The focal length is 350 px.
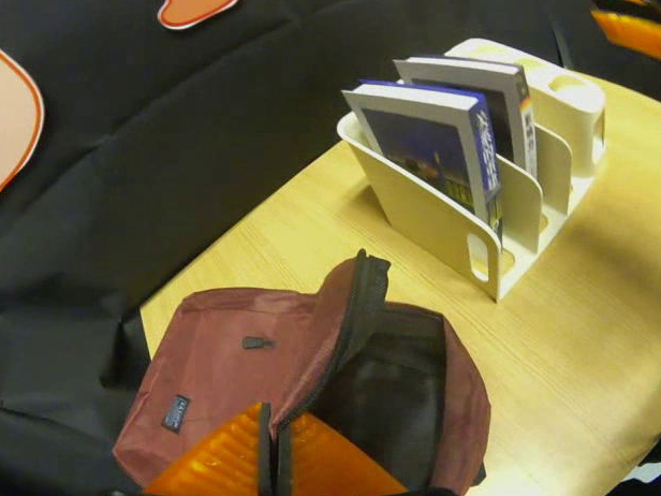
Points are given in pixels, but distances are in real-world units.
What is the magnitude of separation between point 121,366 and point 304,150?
595 millimetres

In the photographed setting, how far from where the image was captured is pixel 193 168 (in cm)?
50.4

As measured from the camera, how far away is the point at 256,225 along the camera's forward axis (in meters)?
0.636

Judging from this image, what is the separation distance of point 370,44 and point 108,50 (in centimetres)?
45.8

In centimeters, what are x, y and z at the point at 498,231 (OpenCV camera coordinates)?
(19.7, -2.4, 36.6)

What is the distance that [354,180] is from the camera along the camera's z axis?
0.607m

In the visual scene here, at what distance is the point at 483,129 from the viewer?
261 millimetres

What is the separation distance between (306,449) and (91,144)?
46.5 centimetres

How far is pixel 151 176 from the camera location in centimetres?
46.0

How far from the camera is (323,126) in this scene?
0.634 meters

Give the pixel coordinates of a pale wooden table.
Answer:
(607, 326)

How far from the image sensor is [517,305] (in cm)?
35.2

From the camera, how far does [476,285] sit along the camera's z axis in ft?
1.275

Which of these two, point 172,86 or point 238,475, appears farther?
point 172,86

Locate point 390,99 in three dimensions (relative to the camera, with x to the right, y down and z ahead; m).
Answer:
(0.064, -0.163, 0.305)

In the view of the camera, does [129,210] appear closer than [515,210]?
No

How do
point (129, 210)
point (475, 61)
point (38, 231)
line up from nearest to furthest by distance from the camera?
point (475, 61) → point (38, 231) → point (129, 210)

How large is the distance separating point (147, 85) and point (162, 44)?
0.068 metres
